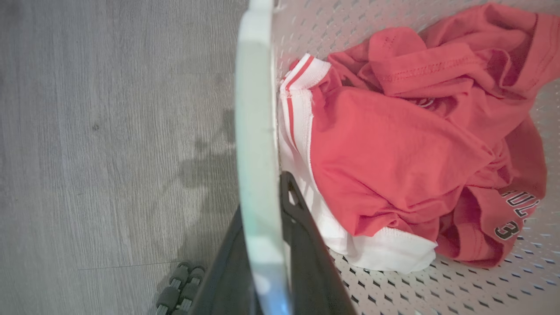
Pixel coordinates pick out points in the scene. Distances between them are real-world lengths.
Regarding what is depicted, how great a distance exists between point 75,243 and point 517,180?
59.1 centimetres

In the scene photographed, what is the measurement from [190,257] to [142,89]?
0.950 ft

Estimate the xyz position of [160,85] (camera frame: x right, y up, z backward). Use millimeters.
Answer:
(-190, 106, -341)

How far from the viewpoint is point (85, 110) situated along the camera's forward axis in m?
0.330

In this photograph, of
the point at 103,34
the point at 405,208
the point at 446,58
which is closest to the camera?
the point at 446,58

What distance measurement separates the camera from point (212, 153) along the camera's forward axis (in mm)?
356

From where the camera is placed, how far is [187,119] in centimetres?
34.8

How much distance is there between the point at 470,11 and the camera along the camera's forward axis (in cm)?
15.3

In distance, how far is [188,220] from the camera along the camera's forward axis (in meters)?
0.358

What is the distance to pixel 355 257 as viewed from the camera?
0.581 feet

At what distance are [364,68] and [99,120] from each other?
0.390 meters

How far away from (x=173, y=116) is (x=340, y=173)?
0.294m

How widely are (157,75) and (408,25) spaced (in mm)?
345

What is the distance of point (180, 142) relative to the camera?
34.8 cm

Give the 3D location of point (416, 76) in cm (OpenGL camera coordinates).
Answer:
(9.6, 5.2, -14.7)

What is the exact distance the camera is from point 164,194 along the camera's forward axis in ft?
1.149

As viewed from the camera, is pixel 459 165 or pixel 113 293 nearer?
pixel 459 165

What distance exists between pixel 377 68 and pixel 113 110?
0.381m

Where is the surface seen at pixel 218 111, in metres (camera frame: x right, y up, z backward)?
(-0.099, 0.065, -0.354)

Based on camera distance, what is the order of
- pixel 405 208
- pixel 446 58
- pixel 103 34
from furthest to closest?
pixel 103 34
pixel 405 208
pixel 446 58

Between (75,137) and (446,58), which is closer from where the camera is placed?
(446,58)

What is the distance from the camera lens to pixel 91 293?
347 millimetres

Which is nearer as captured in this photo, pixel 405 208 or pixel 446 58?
pixel 446 58
